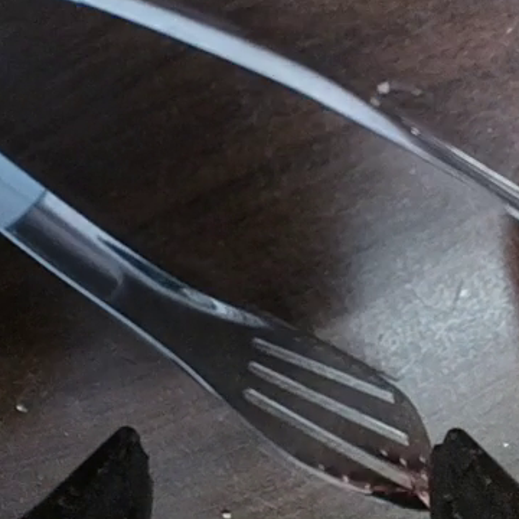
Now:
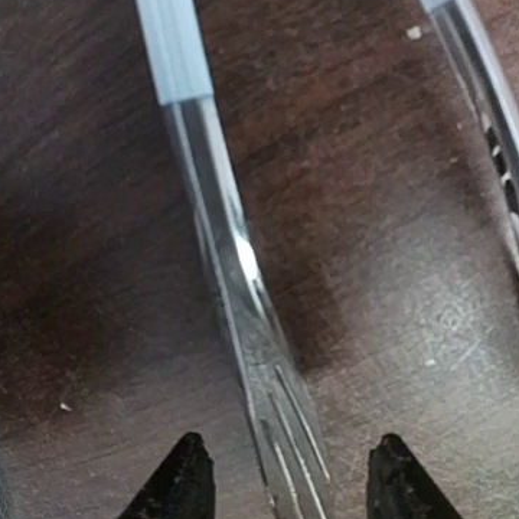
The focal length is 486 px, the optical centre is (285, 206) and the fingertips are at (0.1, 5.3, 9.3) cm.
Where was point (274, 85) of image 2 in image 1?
[257, 122]
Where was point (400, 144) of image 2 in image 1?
[360, 184]
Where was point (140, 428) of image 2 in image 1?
[96, 432]
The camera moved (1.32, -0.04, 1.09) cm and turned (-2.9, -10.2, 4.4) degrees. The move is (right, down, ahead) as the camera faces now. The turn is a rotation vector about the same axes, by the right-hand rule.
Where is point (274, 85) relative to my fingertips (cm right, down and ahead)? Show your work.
Same point in image 1: (257, 122)
Lens distortion: small
Without the rotation = (257, 122) rotated by (2.9, 10.2, -4.4) degrees = (336, 95)
Shift in x = 336 - 274 = 62 px
Pixels from centre = 336 - 285 = 51 px
Depth = (focal length * move right - pixels from centre * move ahead) / shift = (486 * 1.32 - 51 * 1.09) / 62 = (641.52 - 55.59) / 62 = 585.93 / 62 = 9.5 cm
Right of the camera = (x - centre x) * depth / focal length = (274 - 285) * 9.5 / 486 = -0.2 cm
Down from the camera = (y - centre y) * depth / focal length = (85 - 206) * 9.5 / 486 = -2.4 cm
From the fingertips = (right, down, depth) - fingertips = (-0.2, -2.4, 9.5) - (0.1, 5.3, 9.3) = (-0.3, -7.7, 0.2) cm
Between the fingers? no
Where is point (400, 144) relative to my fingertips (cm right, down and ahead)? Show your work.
Same point in image 1: (360, 184)
Lens distortion: small
Without the rotation = (360, 184) rotated by (2.9, 10.2, -4.4) degrees = (449, 148)
Shift in x = 449 - 400 = 49 px
Pixels from centre = 449 - 285 = 164 px
Depth = (focal length * move right - pixels from centre * move ahead) / shift = (486 * 1.32 - 164 * 1.09) / 49 = (641.52 - 178.76) / 49 = 462.76 / 49 = 9.4 cm
Right of the camera = (x - centre x) * depth / focal length = (400 - 285) * 9.4 / 486 = 2.2 cm
Down from the camera = (y - centre y) * depth / focal length = (144 - 206) * 9.4 / 486 = -1.2 cm
From the fingertips = (right, down, depth) - fingertips = (2.2, -1.2, 9.4) - (0.1, 5.3, 9.3) = (2.1, -6.5, 0.1) cm
Between the fingers? no
